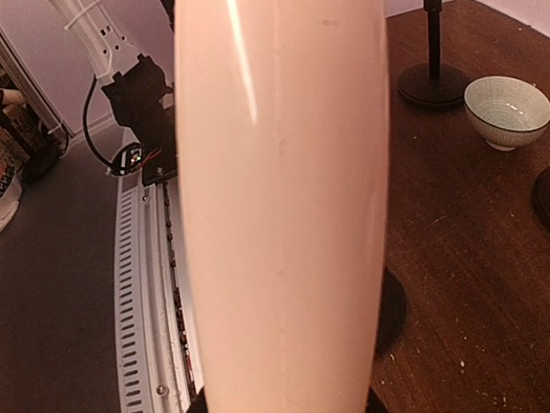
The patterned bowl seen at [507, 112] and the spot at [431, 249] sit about 22.0 centimeters from each other.
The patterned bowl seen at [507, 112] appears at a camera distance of 37.4 centimeters.
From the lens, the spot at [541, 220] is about 29.7 centimeters away.
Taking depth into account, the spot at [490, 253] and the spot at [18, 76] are 84.1 centimeters apart.
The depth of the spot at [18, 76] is 56.5 centimeters.
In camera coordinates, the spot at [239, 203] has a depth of 5.1 centimeters.
